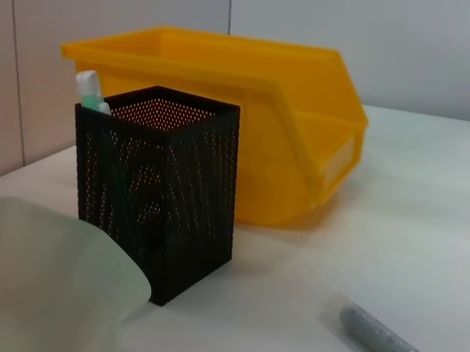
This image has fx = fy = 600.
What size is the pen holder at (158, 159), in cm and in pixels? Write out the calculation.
Physical span ≈ 14.3 cm
Opposite edges: (157, 87), (157, 303)
Apparent span = 303 - 87 = 216 px
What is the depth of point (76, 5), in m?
0.577
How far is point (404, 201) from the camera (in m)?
0.524
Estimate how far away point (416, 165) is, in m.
0.609
